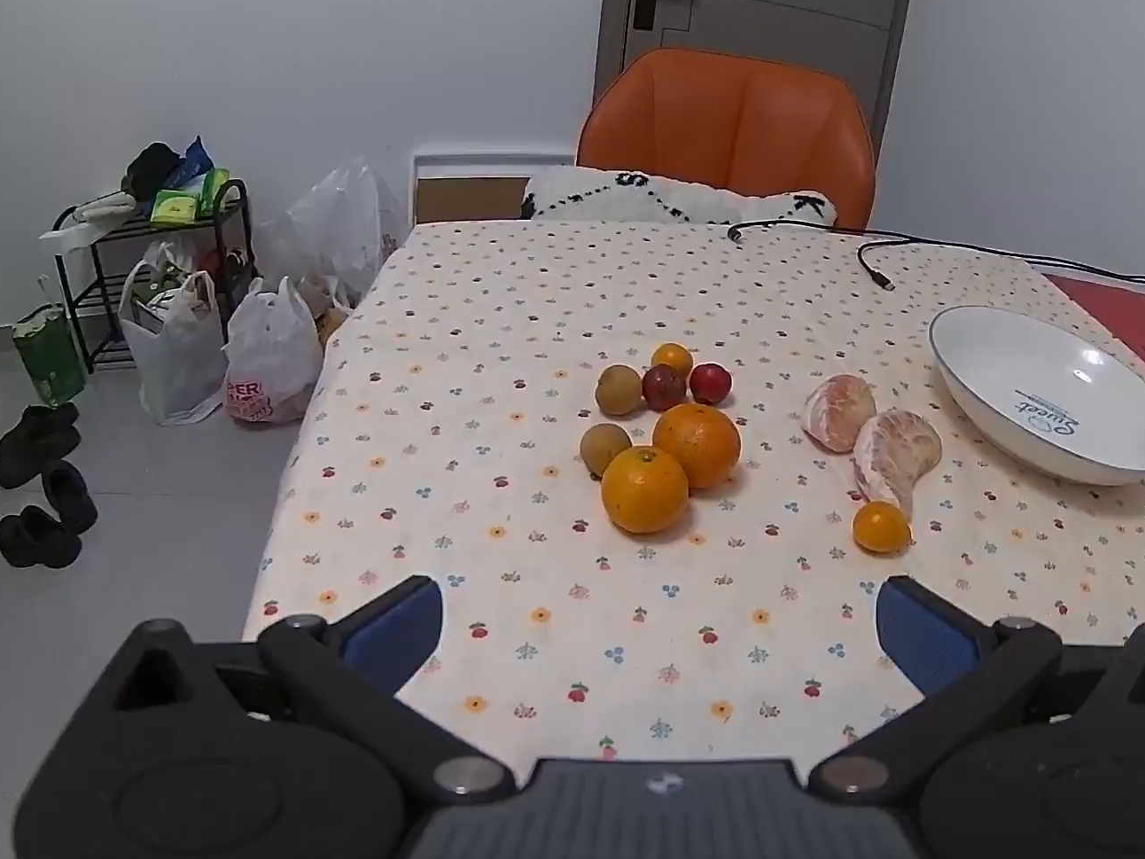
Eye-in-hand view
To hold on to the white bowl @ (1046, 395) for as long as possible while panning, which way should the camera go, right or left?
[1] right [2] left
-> 1
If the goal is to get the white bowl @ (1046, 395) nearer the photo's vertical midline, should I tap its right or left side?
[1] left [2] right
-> 2
